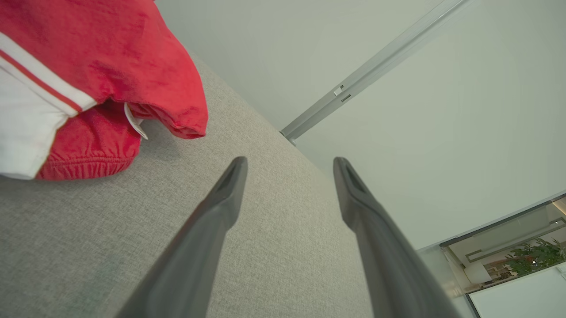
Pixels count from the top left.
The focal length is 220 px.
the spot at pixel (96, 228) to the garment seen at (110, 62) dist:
0.11 m
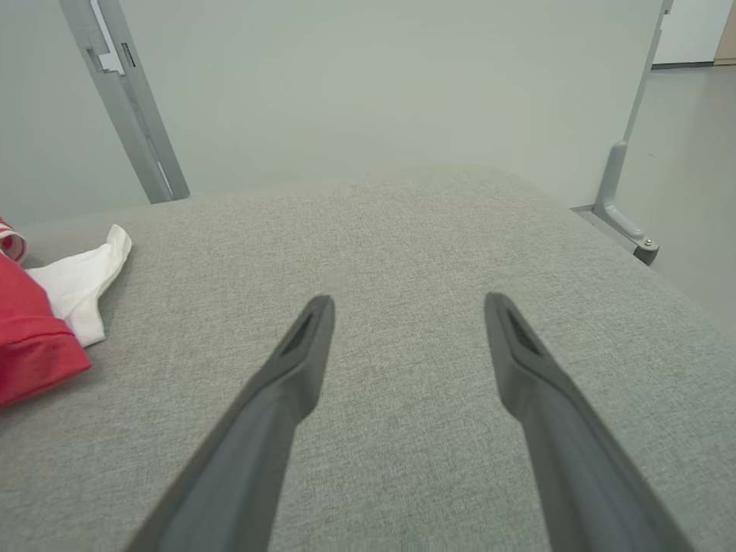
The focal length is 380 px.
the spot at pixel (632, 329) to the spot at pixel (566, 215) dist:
0.16 m
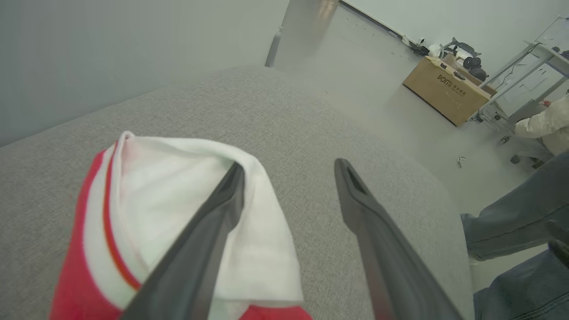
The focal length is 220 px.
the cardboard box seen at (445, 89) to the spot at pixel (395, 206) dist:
1.68 m
